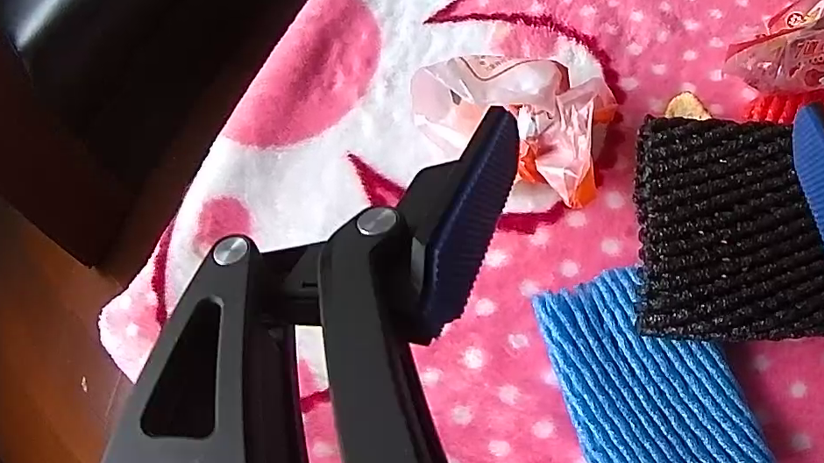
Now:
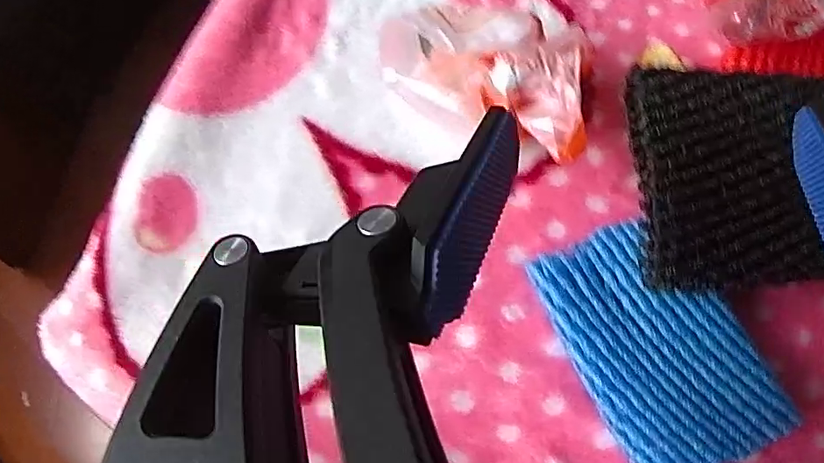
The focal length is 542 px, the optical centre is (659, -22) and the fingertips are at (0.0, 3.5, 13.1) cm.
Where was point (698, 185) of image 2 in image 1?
[694, 239]
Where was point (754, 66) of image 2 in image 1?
[778, 116]
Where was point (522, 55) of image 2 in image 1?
[541, 106]
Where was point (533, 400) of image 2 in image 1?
[525, 422]
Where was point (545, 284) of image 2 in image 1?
[547, 318]
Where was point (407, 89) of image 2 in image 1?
[434, 133]
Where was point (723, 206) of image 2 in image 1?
[721, 260]
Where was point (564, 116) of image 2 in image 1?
[575, 164]
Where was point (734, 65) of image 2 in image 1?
[760, 114]
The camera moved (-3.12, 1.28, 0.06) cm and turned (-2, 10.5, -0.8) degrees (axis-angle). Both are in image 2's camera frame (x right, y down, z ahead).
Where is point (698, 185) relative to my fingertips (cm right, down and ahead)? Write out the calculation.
Same point in image 1: (694, 239)
Lens distortion: significant, but it mostly cancels in the depth
Corrected for the turn = (694, 239) rotated by (2, -10.5, 0.8) degrees = (591, 217)
Shift in x = 591 - 698 = -107 px
Pixels from centre = 591 - 659 = -68 px
Depth = (focal length * move right - pixels from centre * move ahead) / shift = (542 * (-3.12) - (-68) * 0.06) / (-107) = (-1691.04 - (-4.08)) / (-107) = -1686.96 / (-107) = 15.8 cm
Right of the camera: about 1.2 cm
Down from the camera: about 6.4 cm
Offset = (right, down, depth) - fingertips = (1.2, 6.4, 15.8) - (0.0, 3.5, 13.1) = (1.2, 2.9, 2.7) cm
Would the fingertips close on that exact spot? no
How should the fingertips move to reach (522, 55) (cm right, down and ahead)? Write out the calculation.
Same point in image 1: (541, 106)
Lens distortion: small
Corrected for the turn = (541, 106) rotated by (2, -10.5, 0.8) degrees = (431, 91)
Shift in x = 431 - 522 = -91 px
Pixels from centre = 431 - 659 = -228 px
Depth = (focal length * move right - pixels from centre * move ahead) / shift = (542 * (-3.12) - (-228) * 0.06) / (-91) = (-1691.04 - (-13.68)) / (-91) = -1677.36 / (-91) = 18.4 cm
Right of the camera = (x - centre x) * depth / focal length = (522 - 659) * 18.4 / 542 = -4.7 cm
Down from the camera = (y - centre y) * depth / focal length = (55 - (-22)) * 18.4 / 542 = 2.6 cm
Offset = (right, down, depth) - fingertips = (-4.7, 2.6, 18.4) - (0.0, 3.5, 13.1) = (-4.7, -0.9, 5.3) cm
Would the fingertips close on that exact spot? no
